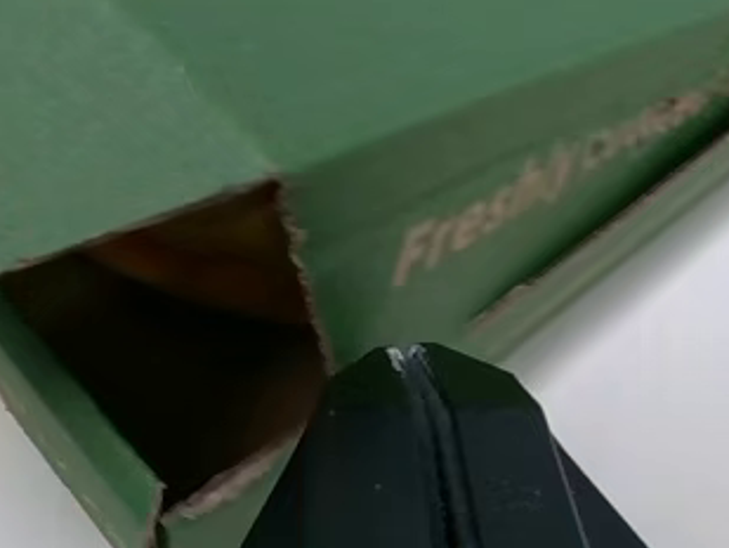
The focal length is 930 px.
Depth-wise, the point at <661, 449> or the point at <293, 490>: which comes first?
The point at <293, 490>
Depth-wise, the point at <357, 355> or the point at <237, 147>: which comes first?
The point at <237, 147>
From the camera's point of view, is the point at <331, 211> more than 6.2 centimetres away? Answer yes or no.
Yes
Depth reading at the point at <310, 157>? (in cm)
7.7 centimetres
Measure the straight-line distance from the point at <237, 147> to the point at <310, 157>. (in cm)
0.6 centimetres
Say the depth of the point at <390, 360>. (in cm)
9.6 centimetres
